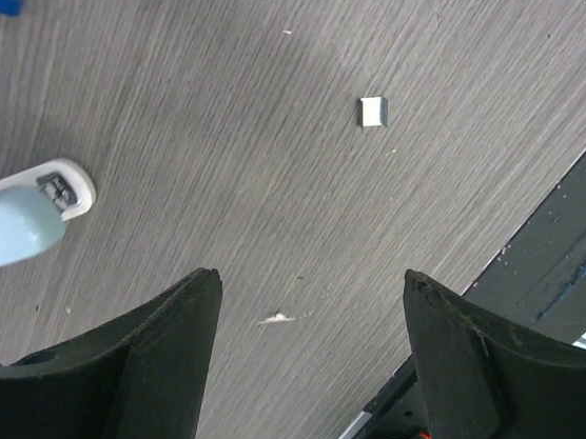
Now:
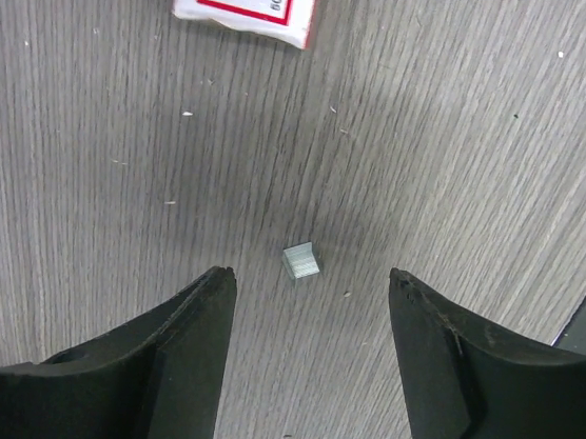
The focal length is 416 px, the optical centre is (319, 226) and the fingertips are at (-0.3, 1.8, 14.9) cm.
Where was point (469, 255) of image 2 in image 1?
[487, 138]
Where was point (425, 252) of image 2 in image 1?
[458, 128]
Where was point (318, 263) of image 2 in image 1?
[382, 118]
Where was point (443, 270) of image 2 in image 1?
[466, 146]
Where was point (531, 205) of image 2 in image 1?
[538, 109]
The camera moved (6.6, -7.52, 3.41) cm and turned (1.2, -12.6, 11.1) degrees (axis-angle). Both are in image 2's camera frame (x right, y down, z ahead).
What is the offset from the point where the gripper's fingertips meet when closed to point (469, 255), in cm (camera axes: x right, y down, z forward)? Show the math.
Same point in image 1: (487, 138)
Lens distortion: small
With the camera's turn undone = (487, 138) rotated by (-1.2, 12.6, -11.1) degrees = (581, 93)
Parallax in y = 93 - 255 = -162 px
Pixels from centre = 93 - 226 = -133 px
Depth = (focal length · move down - pixels from centre · move ahead) / parallax = (416 · (-7.52) - (-133) · 3.41) / (-162) = (-3128.32 - (-453.53)) / (-162) = -2674.79 / (-162) = 16.5 cm
Right of the camera = (x - centre x) · depth / focal length = (469 - 319) · 16.5 / 416 = 5.9 cm
Down from the camera = (y - centre y) · depth / focal length = (255 - 226) · 16.5 / 416 = 1.2 cm
From the fingertips = (right, down, depth) - fingertips = (5.9, 1.2, 16.5) - (-0.3, 1.8, 14.9) = (6.2, -0.6, 1.6) cm
Between the fingers? no
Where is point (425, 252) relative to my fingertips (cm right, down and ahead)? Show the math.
Same point in image 1: (458, 128)
Lens distortion: small
With the camera's turn undone = (458, 128) rotated by (-1.2, 12.6, -11.1) degrees = (544, 91)
Parallax in y = 91 - 252 = -161 px
Pixels from centre = 91 - 226 = -135 px
Depth = (focal length · move down - pixels from centre · move ahead) / parallax = (416 · (-7.52) - (-135) · 3.41) / (-161) = (-3128.32 - (-460.35)) / (-161) = -2667.97 / (-161) = 16.6 cm
Right of the camera = (x - centre x) · depth / focal length = (425 - 319) · 16.6 / 416 = 4.2 cm
Down from the camera = (y - centre y) · depth / focal length = (252 - 226) · 16.6 / 416 = 1.0 cm
From the fingertips = (right, down, depth) - fingertips = (4.2, 1.0, 16.6) - (-0.3, 1.8, 14.9) = (4.5, -0.8, 1.7) cm
Between the fingers? no
